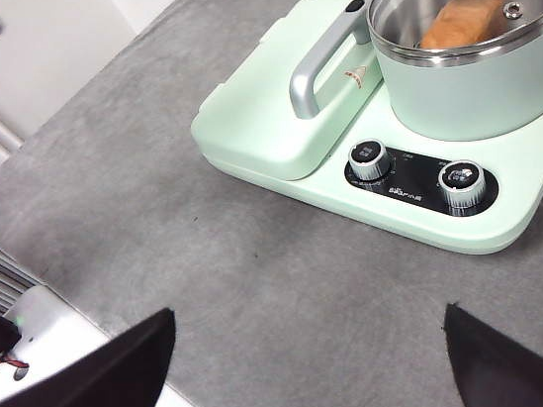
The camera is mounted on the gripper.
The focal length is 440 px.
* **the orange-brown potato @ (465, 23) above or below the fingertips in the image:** above
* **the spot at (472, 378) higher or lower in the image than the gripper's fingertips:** lower
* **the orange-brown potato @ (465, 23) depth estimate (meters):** 0.345
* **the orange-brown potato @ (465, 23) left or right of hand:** right
